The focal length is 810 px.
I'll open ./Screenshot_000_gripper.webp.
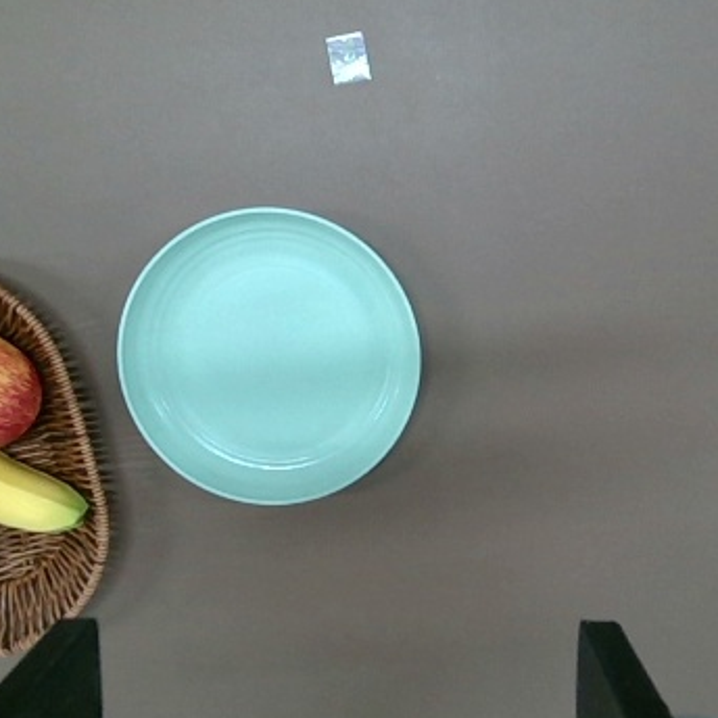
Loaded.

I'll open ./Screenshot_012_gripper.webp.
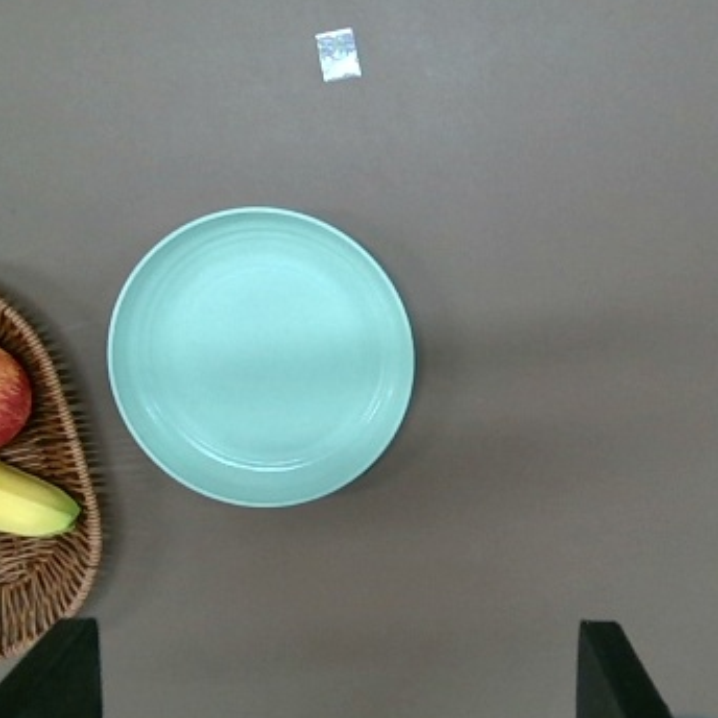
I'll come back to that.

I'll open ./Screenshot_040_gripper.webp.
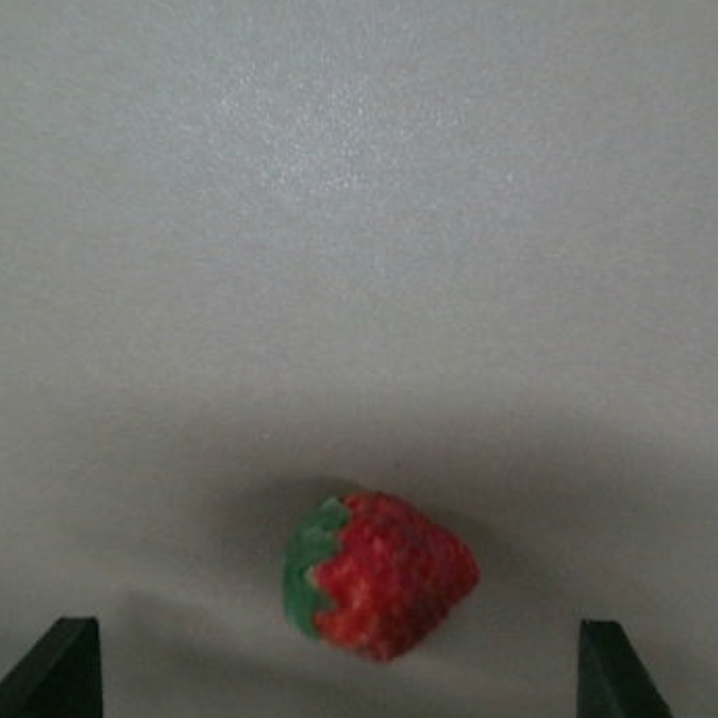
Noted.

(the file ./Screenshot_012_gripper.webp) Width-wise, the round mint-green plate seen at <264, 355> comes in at 19.9 cm.
